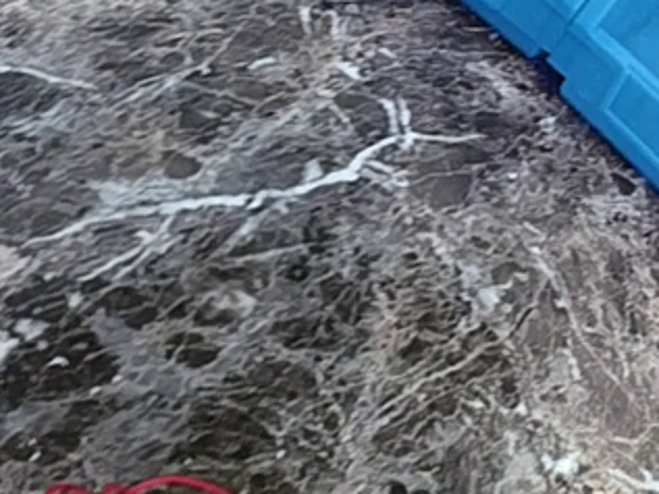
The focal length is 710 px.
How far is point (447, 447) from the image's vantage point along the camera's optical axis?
0.872ft

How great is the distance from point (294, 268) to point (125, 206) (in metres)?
0.072

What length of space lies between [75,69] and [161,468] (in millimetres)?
185

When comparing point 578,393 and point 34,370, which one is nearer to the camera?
point 34,370

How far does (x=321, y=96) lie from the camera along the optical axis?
344mm

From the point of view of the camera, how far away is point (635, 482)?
0.283 metres

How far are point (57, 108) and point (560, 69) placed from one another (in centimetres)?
27.0

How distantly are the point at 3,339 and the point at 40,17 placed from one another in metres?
0.171

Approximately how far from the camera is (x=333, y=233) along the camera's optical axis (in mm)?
302

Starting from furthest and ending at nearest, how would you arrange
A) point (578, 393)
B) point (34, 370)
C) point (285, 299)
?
point (578, 393)
point (285, 299)
point (34, 370)

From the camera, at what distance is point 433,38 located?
39.8 cm

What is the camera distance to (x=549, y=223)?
1.141 ft

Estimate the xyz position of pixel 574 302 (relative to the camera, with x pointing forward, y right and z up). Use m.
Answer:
(0.326, 0.116, -0.028)

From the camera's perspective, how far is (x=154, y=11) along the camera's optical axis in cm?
34.1

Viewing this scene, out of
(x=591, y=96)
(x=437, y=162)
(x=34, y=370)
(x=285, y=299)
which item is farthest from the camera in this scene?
(x=591, y=96)

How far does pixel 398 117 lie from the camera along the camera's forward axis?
1.158ft

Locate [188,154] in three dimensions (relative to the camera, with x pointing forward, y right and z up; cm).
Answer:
(29.9, -6.0, 3.9)

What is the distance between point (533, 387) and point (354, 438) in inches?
3.36

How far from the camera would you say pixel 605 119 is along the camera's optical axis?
0.384 m

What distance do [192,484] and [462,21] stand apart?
31.5 cm

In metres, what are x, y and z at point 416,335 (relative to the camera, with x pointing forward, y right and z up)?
(0.288, 0.036, -0.036)

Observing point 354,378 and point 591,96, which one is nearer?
point 354,378
